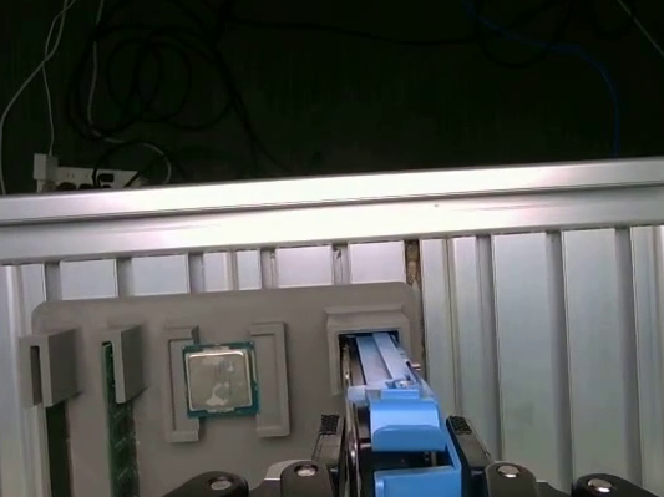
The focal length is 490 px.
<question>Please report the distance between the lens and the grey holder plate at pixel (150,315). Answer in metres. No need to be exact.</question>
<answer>It's about 0.26 metres away.</answer>
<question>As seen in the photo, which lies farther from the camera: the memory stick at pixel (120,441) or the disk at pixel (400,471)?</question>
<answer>the memory stick</answer>
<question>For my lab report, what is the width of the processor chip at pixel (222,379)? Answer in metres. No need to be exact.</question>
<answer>That'd be about 0.04 metres.</answer>
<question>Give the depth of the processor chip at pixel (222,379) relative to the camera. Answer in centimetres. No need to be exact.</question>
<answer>Approximately 25 centimetres.</answer>
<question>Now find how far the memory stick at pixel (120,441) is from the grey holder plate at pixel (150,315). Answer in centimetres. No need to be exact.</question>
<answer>Estimated: 6 centimetres.</answer>
